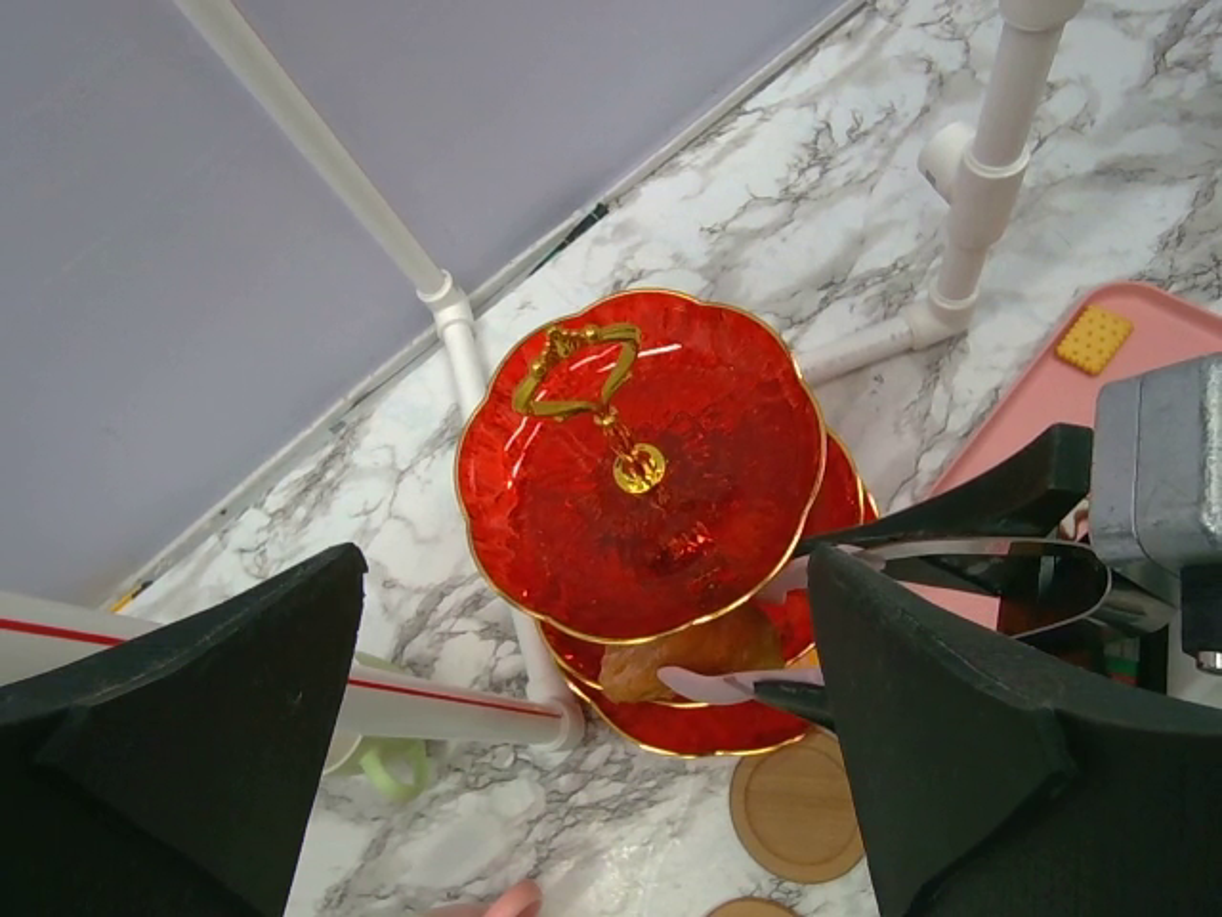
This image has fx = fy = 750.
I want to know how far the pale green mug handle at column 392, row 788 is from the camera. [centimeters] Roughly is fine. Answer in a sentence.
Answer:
The z-distance from the camera to the pale green mug handle at column 392, row 788 is 46cm.
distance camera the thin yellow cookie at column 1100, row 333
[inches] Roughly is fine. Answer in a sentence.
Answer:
The distance between the lens and the thin yellow cookie at column 1100, row 333 is 20in.
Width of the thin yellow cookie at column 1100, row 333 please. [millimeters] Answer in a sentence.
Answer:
The breadth of the thin yellow cookie at column 1100, row 333 is about 34mm.
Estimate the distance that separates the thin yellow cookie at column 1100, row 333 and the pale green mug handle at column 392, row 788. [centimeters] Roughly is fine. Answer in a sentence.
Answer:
The estimated distance from the pale green mug handle at column 392, row 788 to the thin yellow cookie at column 1100, row 333 is 56cm.
